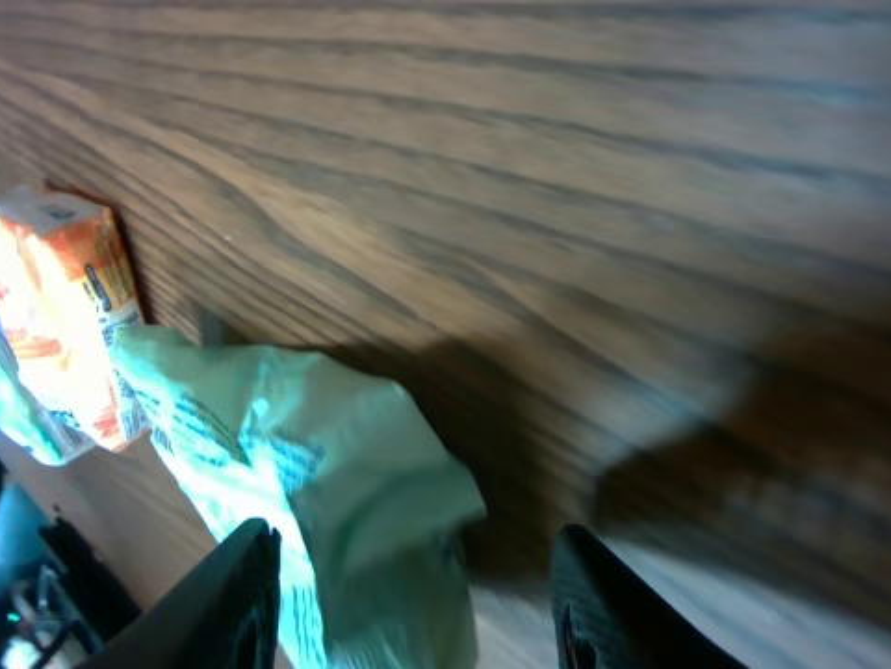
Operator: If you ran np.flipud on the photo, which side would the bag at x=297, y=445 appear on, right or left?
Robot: left
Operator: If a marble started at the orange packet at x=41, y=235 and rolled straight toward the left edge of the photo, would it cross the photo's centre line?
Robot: no
